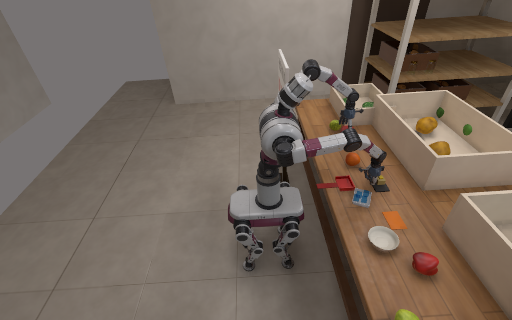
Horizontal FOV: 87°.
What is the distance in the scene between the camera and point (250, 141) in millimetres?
3569

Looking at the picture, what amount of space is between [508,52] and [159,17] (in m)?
5.414

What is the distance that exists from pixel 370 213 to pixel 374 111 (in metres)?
1.087

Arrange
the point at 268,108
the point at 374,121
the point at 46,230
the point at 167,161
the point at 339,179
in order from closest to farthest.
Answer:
1. the point at 268,108
2. the point at 339,179
3. the point at 374,121
4. the point at 46,230
5. the point at 167,161

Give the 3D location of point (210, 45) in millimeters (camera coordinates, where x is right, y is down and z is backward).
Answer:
(-685, -1723, -4074)

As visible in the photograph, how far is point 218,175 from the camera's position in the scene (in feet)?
9.988

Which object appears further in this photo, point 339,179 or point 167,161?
point 167,161

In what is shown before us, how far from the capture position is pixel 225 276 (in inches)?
81.63

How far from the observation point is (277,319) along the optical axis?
180.9cm

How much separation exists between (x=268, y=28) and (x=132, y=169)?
8.948 feet

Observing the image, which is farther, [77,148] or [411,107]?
[77,148]

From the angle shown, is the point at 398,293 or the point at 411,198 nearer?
the point at 398,293

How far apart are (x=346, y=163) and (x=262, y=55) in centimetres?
283.3

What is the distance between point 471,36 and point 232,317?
364.7 cm

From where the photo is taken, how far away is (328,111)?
2638 mm

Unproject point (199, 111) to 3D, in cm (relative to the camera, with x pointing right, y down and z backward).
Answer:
(-90.9, -78.0, -435.7)

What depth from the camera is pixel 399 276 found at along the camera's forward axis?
1280mm

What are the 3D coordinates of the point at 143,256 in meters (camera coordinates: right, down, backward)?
(-0.936, 0.803, -2.254)

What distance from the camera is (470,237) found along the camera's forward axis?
128.7 centimetres

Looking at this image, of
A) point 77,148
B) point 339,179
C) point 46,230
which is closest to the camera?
point 339,179

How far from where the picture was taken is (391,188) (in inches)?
68.89

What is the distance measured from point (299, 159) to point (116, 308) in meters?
1.702

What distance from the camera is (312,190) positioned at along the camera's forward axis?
2385 millimetres
